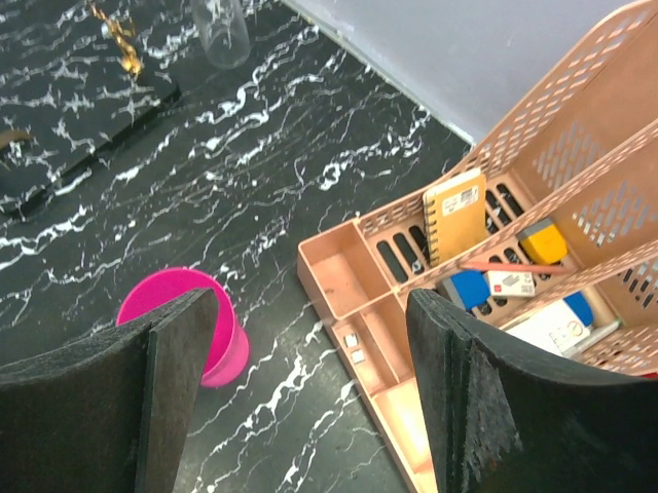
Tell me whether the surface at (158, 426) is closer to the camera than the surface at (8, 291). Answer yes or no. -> yes
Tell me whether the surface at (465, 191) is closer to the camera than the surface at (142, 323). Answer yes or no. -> no
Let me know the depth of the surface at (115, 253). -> 464 mm
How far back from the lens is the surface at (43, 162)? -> 473 mm
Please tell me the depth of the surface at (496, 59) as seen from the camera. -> 486 mm
